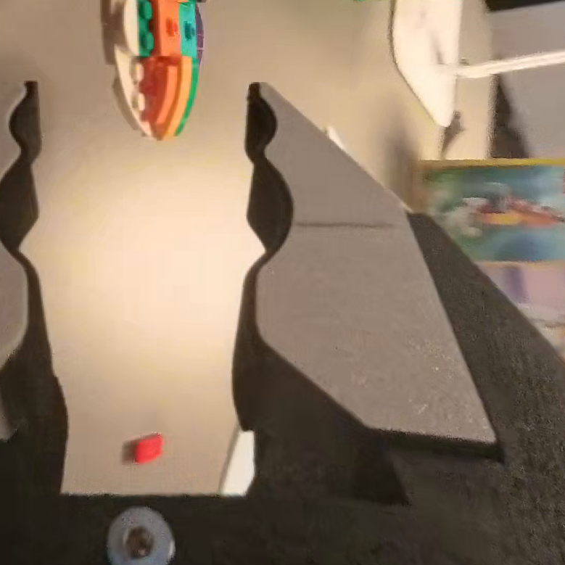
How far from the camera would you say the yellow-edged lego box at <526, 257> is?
Approximately 0.502 m
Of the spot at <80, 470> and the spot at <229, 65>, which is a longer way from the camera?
The spot at <229, 65>
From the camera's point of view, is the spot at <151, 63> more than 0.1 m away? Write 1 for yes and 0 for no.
1
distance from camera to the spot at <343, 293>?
Approximately 0.086 m
